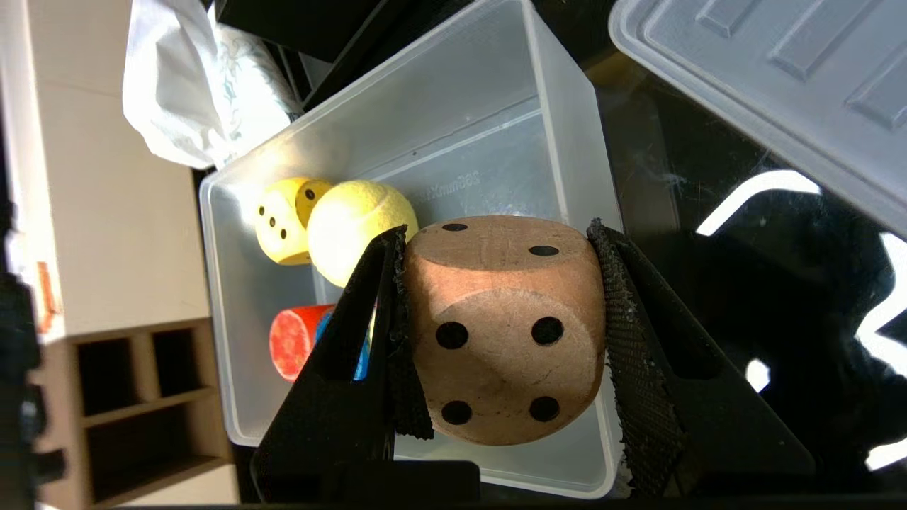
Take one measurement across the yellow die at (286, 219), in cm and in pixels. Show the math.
Real span ≈ 5.7 cm
Endpoints: (275, 261), (299, 177)
Span in pixels = √((299 − 275)² + (261 − 177)²) = 87 px
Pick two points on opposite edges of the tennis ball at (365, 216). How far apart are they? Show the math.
Real span ≈ 6.1 cm
Endpoints: (311, 256), (399, 192)
Span in pixels = √((399 − 311)² + (256 − 192)²) = 109 px
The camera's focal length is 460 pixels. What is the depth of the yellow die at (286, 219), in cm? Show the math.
Depth = focal length × real span ÷ span in pixels = 460 × 5.7 ÷ 87 = 30.1 cm
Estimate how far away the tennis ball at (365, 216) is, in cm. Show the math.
Depth = focal length × real span ÷ span in pixels = 460 × 6.1 ÷ 109 = 25.7 cm
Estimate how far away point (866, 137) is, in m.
0.153
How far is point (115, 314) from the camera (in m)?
0.974
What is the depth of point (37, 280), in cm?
93.4
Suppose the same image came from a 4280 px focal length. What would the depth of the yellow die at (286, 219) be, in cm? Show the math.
Depth = focal length × real span ÷ span in pixels = 4280 × 5.7 ÷ 87 = 280.4 cm
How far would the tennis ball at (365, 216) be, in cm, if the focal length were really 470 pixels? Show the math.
Depth = focal length × real span ÷ span in pixels = 470 × 6.1 ÷ 109 = 26.3 cm
